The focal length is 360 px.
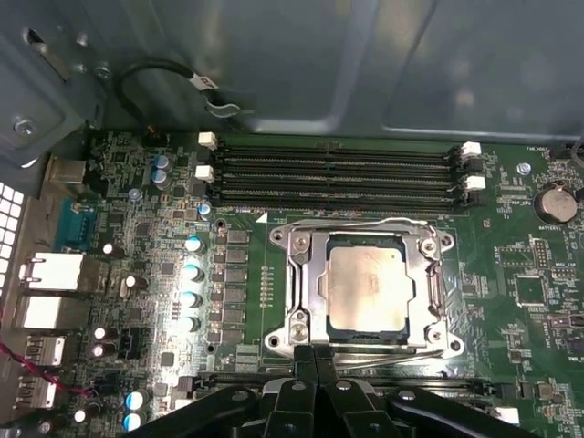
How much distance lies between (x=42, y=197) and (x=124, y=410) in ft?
0.365

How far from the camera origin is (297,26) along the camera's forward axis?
0.476ft

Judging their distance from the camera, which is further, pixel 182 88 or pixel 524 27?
pixel 182 88

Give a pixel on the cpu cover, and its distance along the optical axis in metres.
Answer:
[310,284], 0.188 metres

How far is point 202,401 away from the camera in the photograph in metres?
0.101

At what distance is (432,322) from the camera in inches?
7.30

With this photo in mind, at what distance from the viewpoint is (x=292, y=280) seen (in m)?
0.191

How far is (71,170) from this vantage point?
181mm

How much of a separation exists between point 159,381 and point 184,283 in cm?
5.0

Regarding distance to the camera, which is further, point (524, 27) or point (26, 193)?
point (26, 193)

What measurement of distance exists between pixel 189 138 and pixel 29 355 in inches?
5.40

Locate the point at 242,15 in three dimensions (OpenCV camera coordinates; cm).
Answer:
(-1.9, -8.1, 14.1)

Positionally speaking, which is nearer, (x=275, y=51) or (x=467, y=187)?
(x=275, y=51)

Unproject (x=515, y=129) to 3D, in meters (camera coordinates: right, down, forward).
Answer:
(0.131, -0.055, 0.209)

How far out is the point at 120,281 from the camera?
0.191 meters

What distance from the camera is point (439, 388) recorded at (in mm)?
176

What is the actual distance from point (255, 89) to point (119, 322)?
13.9 cm

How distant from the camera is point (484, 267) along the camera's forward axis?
19.9cm
